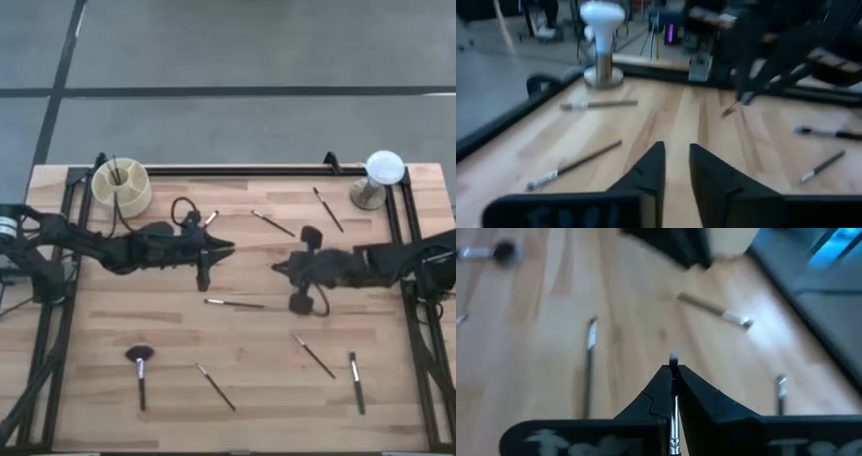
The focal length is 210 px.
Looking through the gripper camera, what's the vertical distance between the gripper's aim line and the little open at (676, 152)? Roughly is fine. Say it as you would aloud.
eleven centimetres down
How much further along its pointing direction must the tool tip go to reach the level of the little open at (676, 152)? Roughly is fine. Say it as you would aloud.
nineteen centimetres
